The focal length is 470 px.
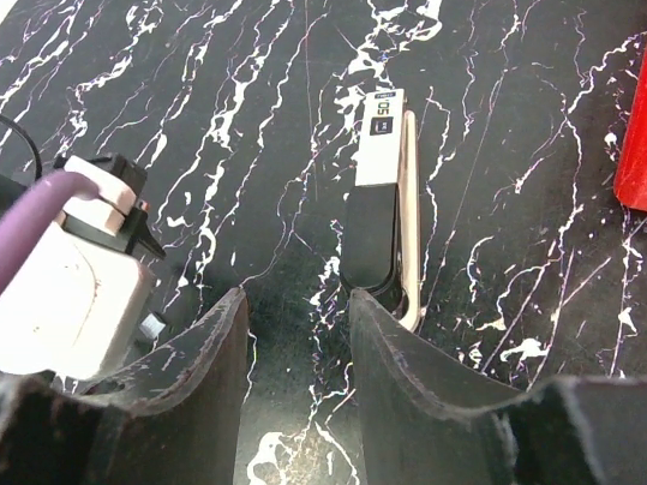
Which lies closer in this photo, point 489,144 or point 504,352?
point 504,352

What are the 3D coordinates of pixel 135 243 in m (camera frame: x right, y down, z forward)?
(-0.064, 0.000, 0.156)

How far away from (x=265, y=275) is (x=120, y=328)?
0.157 m

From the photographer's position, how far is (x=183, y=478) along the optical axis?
6.5cm

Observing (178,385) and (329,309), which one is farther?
(329,309)

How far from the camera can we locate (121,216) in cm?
14.7

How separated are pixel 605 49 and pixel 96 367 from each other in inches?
13.02

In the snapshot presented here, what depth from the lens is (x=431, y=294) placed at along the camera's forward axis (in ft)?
0.871

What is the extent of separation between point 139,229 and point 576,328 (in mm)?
210

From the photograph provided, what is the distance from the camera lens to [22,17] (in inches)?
21.58

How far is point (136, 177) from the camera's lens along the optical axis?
8.14 inches

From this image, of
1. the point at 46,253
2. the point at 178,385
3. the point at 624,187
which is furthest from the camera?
the point at 624,187

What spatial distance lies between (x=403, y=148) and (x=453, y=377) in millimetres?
203

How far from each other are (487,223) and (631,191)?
7.1 cm

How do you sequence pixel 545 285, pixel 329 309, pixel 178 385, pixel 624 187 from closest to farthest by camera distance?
pixel 178 385 → pixel 624 187 → pixel 545 285 → pixel 329 309

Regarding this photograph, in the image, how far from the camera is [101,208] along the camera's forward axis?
0.464 ft

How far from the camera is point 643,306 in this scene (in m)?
0.232

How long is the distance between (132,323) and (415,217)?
0.175 metres

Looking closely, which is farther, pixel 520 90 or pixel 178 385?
pixel 520 90

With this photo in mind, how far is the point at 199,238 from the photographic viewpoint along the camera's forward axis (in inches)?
13.00

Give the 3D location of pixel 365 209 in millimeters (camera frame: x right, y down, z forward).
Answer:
(21, -17, 238)

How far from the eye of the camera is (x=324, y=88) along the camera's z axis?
35.3 centimetres

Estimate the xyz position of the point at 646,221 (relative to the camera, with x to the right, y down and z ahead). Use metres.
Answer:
(0.168, -0.011, 0.248)
